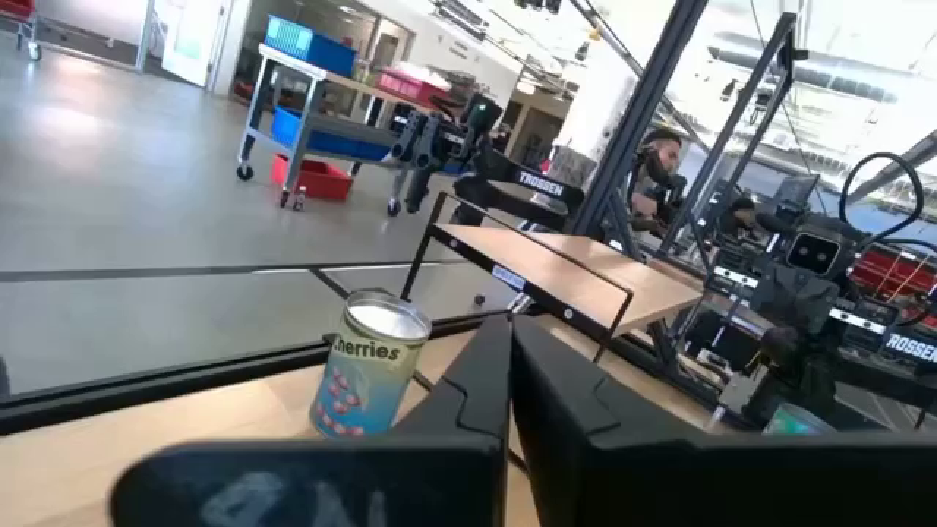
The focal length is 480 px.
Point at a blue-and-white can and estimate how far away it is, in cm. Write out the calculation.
Pixel: (385, 330)
Edges: (329, 355), (407, 381)
Span in the image = sqrt((407 - 329)**2 + (381 - 355)**2) = 82 px
Physical span ~ 6.0 cm
Depth = focal length * physical span / span in the image = 480 * 6.0 / 82 = 35.1 cm
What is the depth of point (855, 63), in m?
3.77
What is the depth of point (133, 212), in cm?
261.2
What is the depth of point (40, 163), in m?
2.74
